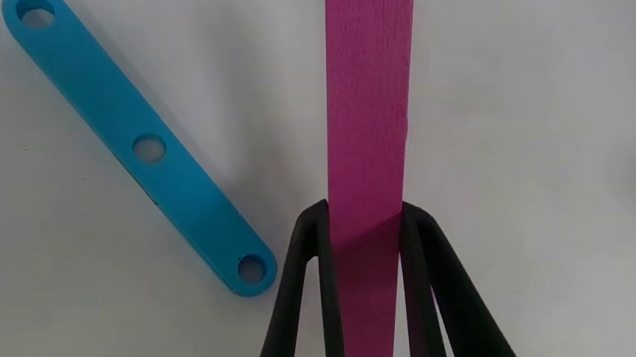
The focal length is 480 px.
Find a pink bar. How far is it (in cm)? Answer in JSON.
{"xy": [369, 1], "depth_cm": 9.6}
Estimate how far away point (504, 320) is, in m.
0.201
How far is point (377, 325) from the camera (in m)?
0.129
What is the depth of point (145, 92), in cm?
15.8
